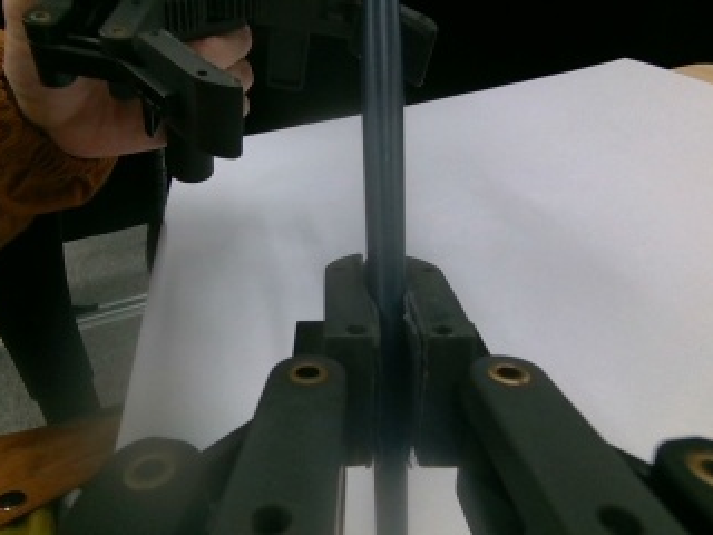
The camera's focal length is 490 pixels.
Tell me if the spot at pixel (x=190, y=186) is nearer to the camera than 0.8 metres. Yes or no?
yes
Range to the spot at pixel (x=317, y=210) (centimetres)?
36.1
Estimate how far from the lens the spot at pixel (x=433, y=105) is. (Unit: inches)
19.7
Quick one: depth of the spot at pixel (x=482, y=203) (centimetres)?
34.1
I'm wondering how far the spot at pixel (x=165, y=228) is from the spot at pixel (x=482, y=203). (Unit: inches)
9.4
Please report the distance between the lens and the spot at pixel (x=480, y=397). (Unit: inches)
2.6
